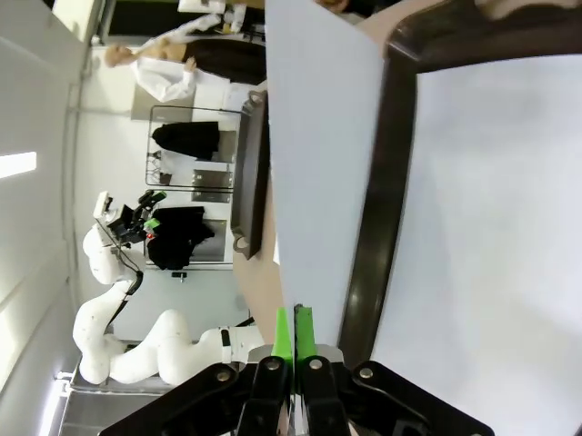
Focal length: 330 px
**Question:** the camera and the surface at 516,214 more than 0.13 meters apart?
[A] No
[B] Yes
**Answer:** [B] Yes

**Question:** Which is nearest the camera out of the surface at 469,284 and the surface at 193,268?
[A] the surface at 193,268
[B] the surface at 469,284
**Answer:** [B] the surface at 469,284

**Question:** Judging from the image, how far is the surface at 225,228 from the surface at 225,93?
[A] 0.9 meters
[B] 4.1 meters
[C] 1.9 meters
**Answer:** [C] 1.9 meters

